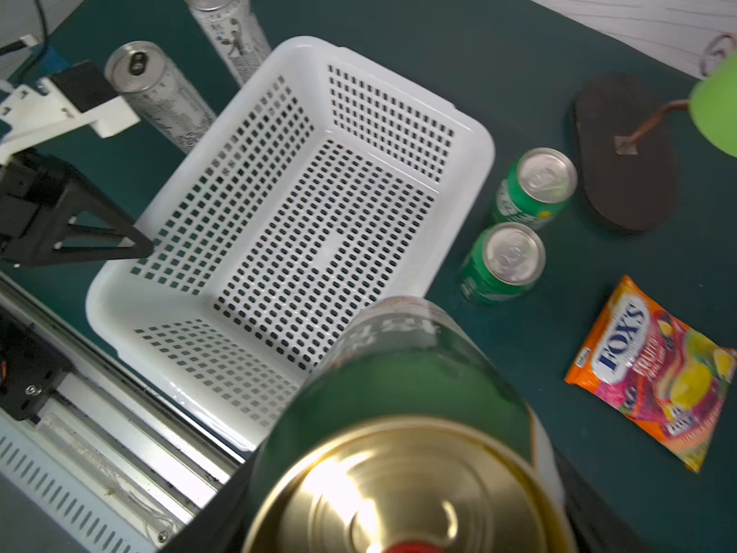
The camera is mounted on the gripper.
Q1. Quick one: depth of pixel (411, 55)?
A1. 46.8 centimeters

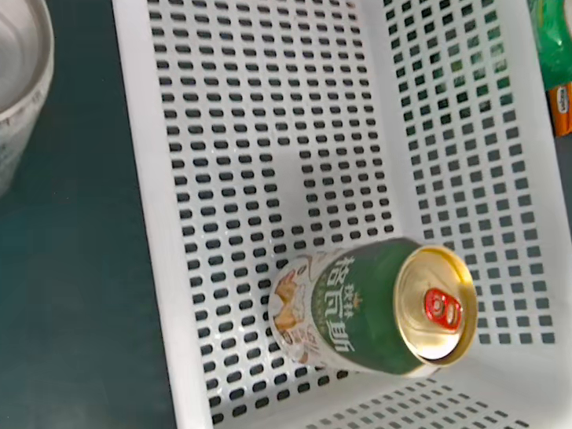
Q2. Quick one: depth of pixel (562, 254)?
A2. 32.9 centimeters

